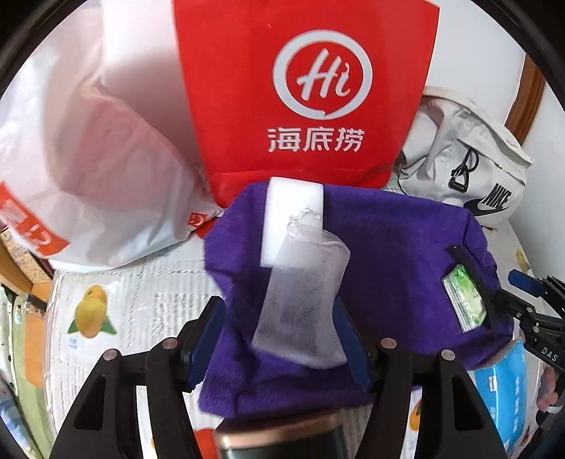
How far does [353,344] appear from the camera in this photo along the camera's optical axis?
0.261ft

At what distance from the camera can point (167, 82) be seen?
186 millimetres

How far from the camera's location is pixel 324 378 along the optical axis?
15.1cm

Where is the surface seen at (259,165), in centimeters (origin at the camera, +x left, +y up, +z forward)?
(2.0, 8.1, 21.0)

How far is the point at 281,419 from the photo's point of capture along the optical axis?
105mm

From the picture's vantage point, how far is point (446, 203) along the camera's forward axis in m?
0.239

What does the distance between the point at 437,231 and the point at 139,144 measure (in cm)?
35.6

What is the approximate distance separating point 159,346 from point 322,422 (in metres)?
0.100

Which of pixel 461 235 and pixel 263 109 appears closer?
pixel 263 109

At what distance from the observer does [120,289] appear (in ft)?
0.624

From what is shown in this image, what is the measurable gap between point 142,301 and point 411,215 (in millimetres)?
333

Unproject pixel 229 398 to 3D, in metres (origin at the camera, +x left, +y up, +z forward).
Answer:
(0.033, -0.101, 0.114)

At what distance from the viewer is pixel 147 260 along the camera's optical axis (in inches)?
8.34

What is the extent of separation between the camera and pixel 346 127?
0.179 meters

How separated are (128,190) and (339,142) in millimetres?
197

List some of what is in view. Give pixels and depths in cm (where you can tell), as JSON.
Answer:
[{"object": "blue tissue pack", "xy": [509, 392]}, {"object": "white mesh pouch", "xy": [304, 300]}, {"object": "purple towel", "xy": [406, 254], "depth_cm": 22.5}, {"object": "grey Nike bag", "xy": [470, 155]}, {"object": "white plastic bag", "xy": [88, 159]}, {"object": "white sponge block", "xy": [295, 205], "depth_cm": 18.5}]

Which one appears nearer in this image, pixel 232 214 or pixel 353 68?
pixel 353 68

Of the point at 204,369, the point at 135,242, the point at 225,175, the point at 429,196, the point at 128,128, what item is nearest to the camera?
the point at 204,369
